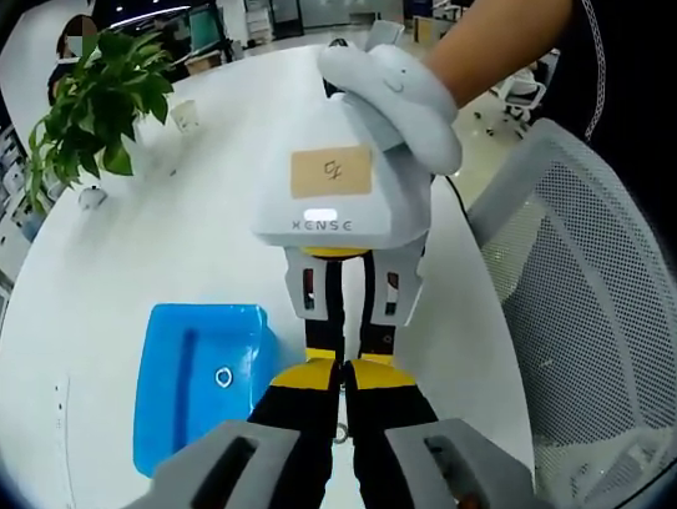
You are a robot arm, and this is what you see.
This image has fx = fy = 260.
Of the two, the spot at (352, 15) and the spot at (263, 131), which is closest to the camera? The spot at (263, 131) is in front.
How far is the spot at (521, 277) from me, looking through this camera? The spot at (521, 277) sits about 26.9cm away.
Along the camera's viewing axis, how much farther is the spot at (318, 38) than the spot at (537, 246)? That's about 364.5cm.
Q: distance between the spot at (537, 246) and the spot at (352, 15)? Around 658.4cm.
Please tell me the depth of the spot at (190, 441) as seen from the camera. 17.2cm from the camera.
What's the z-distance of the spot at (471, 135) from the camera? The depth is 172.3cm.
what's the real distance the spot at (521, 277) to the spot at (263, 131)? Around 51.7cm, point to point.
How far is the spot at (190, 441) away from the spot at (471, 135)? Somewhere around 224.1cm.
